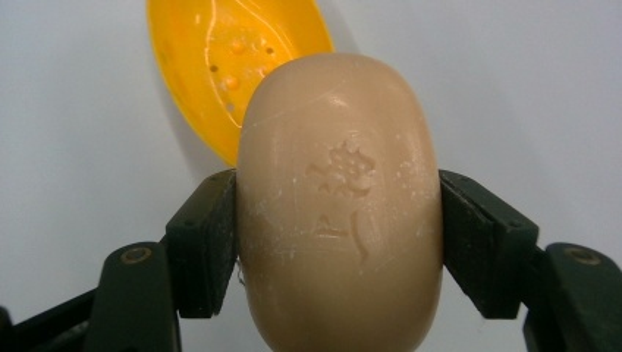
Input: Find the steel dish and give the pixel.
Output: I don't see a steel dish.
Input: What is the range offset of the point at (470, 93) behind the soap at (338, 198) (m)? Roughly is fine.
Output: 0.13 meters.
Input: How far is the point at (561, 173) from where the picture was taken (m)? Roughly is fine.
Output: The depth is 0.19 meters.
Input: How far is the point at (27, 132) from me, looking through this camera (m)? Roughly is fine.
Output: Roughly 0.18 meters from the viewpoint.
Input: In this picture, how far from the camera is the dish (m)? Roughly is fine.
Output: The depth is 0.17 meters.
